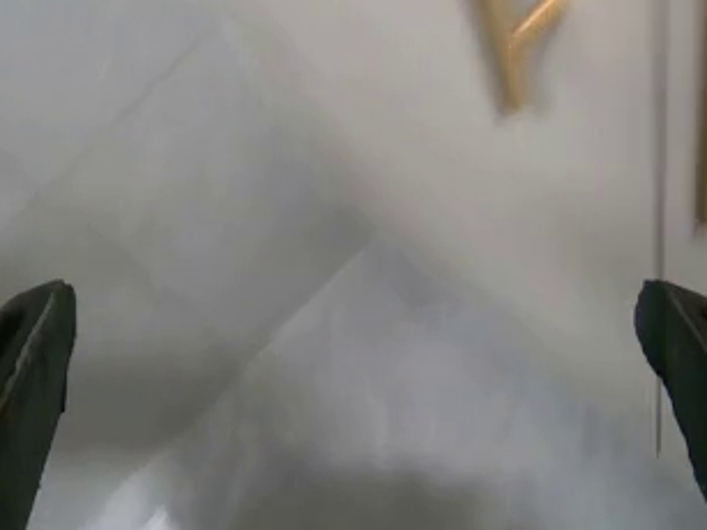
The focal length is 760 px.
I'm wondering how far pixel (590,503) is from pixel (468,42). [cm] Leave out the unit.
57.6
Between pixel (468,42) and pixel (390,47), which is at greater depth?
pixel (390,47)
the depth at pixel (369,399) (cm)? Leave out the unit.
88.5
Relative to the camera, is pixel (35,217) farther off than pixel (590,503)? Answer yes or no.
No.
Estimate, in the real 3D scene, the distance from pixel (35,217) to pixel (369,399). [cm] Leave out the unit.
43.5
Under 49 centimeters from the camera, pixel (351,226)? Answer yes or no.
No.
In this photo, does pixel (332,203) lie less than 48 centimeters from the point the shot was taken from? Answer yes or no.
No.
